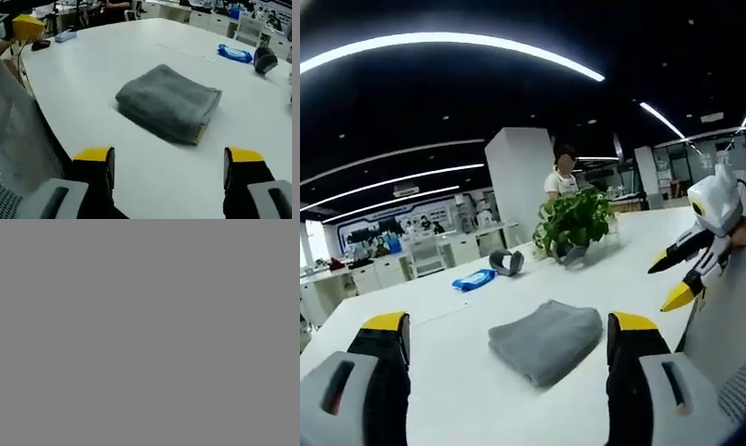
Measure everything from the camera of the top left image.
Which one is closer up, the white table at [134, 40] or the grey roll at [264, 60]? Answer: grey roll
Which one is closer up, the grey towel at [169, 102] or the blue pack at [235, 53]? Answer: grey towel
Which one is closer up, the surface at [149, 193] or the surface at [101, 33]? Answer: surface at [149, 193]
Which one is closer up, the surface at [209, 201] or the surface at [152, 161]? Answer: surface at [209, 201]
